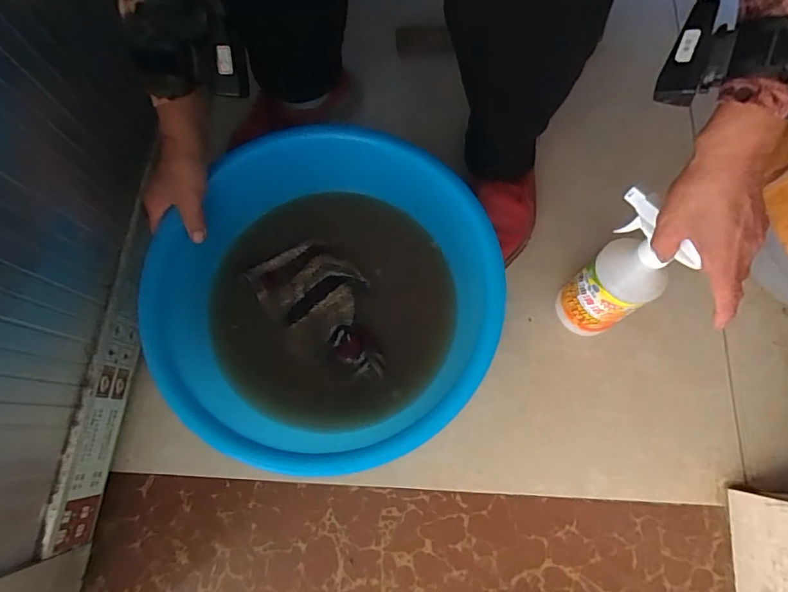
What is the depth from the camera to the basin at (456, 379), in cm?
53.5
